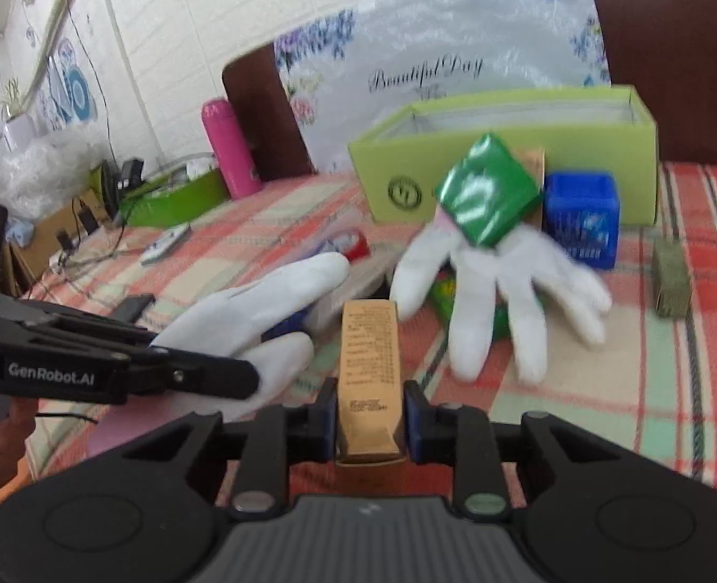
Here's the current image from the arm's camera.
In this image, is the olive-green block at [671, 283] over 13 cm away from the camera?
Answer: yes
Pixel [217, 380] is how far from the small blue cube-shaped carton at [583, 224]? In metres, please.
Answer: Close to 0.242 m.
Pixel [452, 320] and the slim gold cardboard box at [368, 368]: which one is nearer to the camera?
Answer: The slim gold cardboard box at [368, 368], I think.
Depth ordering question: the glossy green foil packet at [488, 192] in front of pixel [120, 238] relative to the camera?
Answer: yes
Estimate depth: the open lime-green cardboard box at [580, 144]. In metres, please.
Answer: 0.251 m from the camera.
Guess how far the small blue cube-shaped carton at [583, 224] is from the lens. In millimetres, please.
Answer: Estimated at 236 mm.
